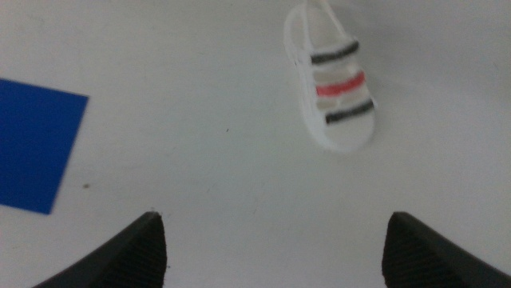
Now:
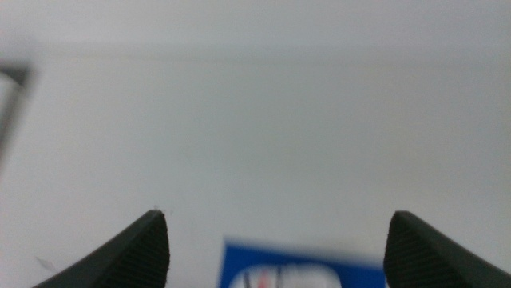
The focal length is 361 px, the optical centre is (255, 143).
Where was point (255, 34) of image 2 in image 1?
out of view
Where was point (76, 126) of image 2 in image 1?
out of view
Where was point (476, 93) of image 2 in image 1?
out of view
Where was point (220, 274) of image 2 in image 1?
out of view
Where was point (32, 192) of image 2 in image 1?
out of view
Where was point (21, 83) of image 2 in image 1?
out of view
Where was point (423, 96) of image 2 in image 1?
out of view
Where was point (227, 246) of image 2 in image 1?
out of view
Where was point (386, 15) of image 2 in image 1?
out of view
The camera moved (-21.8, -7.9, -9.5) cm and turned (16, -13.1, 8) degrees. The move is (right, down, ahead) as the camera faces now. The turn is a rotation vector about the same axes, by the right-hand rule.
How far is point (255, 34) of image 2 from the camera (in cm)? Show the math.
Same point in image 1: out of view, so can't triangulate
Depth ≈ 50.3 cm
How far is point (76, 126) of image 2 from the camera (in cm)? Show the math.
Same point in image 1: out of view, so can't triangulate
Depth ≈ 60.5 cm
